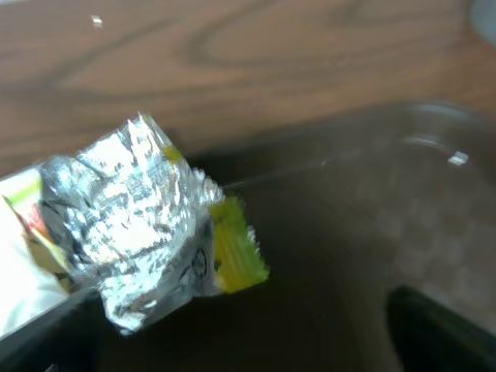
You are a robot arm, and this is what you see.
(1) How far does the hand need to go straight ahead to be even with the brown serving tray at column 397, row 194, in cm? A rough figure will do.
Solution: about 7 centimetres
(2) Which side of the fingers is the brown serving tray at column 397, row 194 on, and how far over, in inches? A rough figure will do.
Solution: 3 inches to the right
